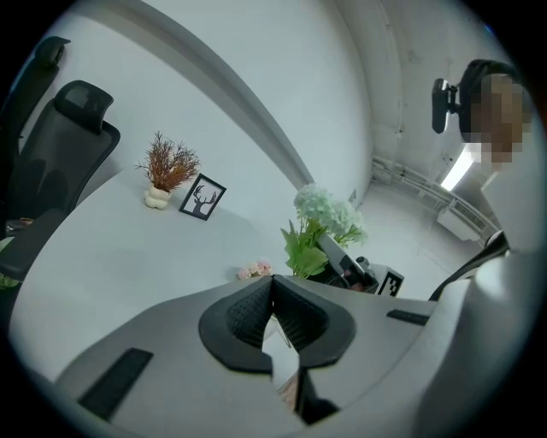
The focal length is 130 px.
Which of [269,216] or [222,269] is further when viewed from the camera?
[269,216]

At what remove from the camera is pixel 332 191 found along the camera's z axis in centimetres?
167.7

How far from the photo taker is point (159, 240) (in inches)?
11.95

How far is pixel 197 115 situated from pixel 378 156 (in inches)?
118.94

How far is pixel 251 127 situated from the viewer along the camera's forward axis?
817mm

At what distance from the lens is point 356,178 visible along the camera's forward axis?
2.038 meters

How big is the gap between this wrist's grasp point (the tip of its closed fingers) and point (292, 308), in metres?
0.034

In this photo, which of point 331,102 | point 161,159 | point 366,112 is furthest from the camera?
point 366,112

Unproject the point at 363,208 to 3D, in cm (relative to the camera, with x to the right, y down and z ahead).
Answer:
(222.5, -18.6, 273.4)

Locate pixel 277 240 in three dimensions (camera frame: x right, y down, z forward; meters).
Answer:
(0.077, 0.338, 1.733)

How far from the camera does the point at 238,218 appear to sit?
1.055 metres

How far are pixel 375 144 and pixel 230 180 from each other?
266.4cm

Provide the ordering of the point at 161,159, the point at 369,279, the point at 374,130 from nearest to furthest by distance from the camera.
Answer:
the point at 369,279 → the point at 161,159 → the point at 374,130

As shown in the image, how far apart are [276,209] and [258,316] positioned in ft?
4.375

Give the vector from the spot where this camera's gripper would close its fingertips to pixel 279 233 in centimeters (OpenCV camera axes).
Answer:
(8.9, 18.3, 157.0)

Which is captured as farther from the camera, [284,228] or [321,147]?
[284,228]

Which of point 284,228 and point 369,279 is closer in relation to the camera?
point 369,279

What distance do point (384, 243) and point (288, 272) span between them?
2.779m

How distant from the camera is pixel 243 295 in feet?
0.243

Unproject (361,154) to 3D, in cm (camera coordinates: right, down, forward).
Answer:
(148.7, -101.6, 175.2)

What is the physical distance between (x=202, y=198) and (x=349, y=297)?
2.099 feet

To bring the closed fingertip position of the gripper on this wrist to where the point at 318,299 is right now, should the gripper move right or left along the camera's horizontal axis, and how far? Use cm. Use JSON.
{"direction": "right", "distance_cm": 2.0}

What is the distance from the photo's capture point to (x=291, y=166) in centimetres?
122.9

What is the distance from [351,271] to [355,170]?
7.514 feet

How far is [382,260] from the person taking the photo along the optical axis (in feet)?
7.031

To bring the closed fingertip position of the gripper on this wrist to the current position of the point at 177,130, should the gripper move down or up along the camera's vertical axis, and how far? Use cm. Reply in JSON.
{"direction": "up", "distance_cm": 54.2}

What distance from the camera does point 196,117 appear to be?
0.583m
